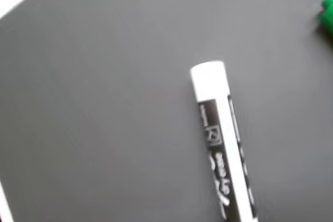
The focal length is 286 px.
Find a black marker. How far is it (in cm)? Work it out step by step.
Location: (224, 153)
Edges: (214, 178), (246, 171)
Apparent size = sqrt((246 - 214)**2 + (178 - 171)**2) = 33 px
True size ~ 1.7 cm
Depth = focal length * true size / apparent size = 286 * 1.7 / 33 = 14.7 cm
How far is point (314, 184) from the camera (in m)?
0.15
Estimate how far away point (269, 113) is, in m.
0.16
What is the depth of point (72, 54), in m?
0.20
